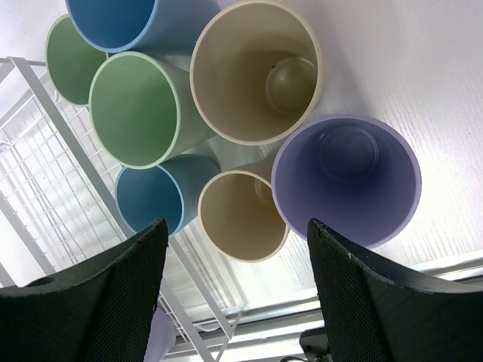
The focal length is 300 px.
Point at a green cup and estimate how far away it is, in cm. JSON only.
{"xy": [146, 118], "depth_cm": 28.4}
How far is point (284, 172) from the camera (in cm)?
20.9
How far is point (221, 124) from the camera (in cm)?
20.8
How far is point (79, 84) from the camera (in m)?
0.290
